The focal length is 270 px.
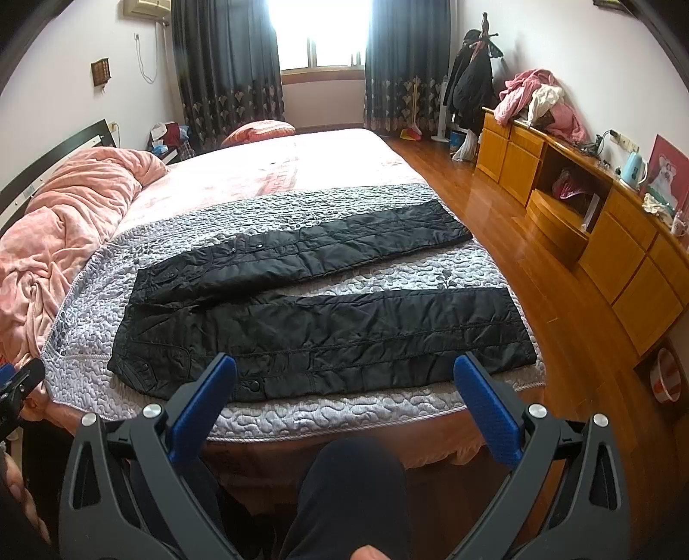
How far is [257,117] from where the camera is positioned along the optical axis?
2.598 m

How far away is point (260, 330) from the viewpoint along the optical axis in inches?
16.72

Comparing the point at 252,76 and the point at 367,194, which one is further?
the point at 252,76

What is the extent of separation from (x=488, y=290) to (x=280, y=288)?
1.336ft

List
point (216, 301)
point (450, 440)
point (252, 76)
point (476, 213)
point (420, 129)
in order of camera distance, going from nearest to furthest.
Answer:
point (450, 440)
point (216, 301)
point (476, 213)
point (252, 76)
point (420, 129)

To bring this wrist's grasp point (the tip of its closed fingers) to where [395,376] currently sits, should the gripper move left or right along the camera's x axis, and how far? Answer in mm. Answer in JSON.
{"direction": "right", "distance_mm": 72}

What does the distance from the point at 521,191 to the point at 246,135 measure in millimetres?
2172

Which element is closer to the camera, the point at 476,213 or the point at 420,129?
the point at 476,213

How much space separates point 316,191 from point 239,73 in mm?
2729

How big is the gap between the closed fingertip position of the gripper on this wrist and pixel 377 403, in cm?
25.9

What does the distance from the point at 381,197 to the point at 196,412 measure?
845 mm

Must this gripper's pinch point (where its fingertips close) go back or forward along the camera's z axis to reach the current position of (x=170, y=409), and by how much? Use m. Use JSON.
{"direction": "back", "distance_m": 0.057}

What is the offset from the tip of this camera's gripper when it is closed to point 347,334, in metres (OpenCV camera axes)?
(0.000, 0.045, 0.289)

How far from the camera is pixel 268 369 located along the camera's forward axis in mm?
381

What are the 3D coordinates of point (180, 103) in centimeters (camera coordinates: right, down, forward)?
(-205.1, -222.3, 219.6)

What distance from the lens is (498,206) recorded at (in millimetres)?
1770

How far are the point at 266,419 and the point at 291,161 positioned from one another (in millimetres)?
1133

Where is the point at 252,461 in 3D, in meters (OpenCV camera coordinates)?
(-0.161, 0.307, 0.358)

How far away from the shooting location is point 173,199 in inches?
37.89

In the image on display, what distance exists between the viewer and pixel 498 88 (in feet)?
5.453

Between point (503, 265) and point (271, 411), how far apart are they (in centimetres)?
144.1

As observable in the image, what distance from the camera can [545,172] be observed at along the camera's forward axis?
1.389 m

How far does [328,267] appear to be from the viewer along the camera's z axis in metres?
0.526

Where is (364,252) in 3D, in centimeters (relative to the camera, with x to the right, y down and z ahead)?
(3.9, -6.5, 55.7)

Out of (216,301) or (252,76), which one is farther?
(252,76)

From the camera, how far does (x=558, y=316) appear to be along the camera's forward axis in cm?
104.0

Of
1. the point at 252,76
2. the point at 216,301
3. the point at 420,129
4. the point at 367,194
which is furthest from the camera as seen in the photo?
the point at 420,129
